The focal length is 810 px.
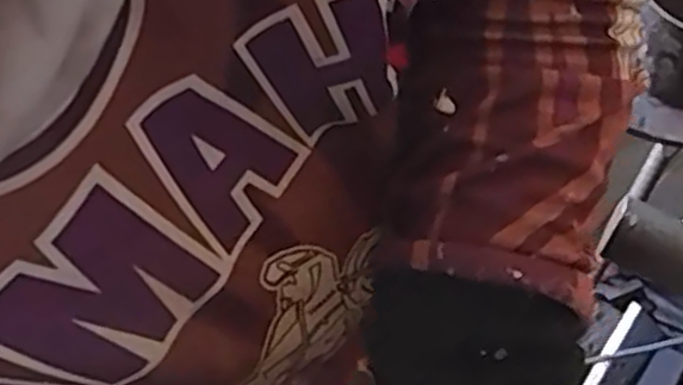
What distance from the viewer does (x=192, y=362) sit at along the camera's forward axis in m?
0.30

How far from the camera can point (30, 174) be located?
21.8 cm

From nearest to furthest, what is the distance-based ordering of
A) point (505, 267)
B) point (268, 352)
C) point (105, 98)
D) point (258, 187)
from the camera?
point (105, 98) → point (505, 267) → point (258, 187) → point (268, 352)

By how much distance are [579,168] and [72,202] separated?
0.17 meters

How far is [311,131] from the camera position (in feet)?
1.01

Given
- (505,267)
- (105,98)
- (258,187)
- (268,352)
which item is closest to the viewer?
(105,98)

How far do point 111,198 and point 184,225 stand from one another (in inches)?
1.46

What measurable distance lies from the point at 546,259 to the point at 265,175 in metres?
0.10

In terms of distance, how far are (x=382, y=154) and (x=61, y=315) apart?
139mm

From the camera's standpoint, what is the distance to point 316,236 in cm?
32.2

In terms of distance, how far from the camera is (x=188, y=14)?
0.22 metres

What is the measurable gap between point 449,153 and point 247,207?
0.249 feet

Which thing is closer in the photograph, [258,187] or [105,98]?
[105,98]

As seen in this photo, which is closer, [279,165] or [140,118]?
[140,118]

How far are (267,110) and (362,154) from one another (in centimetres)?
5.8

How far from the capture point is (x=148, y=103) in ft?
0.79

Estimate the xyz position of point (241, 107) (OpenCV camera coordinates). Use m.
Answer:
(-0.034, -0.028, 0.270)

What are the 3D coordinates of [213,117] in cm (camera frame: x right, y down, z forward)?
(-4.2, -2.5, 26.3)

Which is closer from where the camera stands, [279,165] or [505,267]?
[505,267]

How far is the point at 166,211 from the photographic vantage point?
0.882 feet

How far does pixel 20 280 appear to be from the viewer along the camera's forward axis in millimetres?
233

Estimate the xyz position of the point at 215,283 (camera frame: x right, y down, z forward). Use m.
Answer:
(-0.045, 0.032, 0.295)

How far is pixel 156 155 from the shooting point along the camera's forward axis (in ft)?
0.84
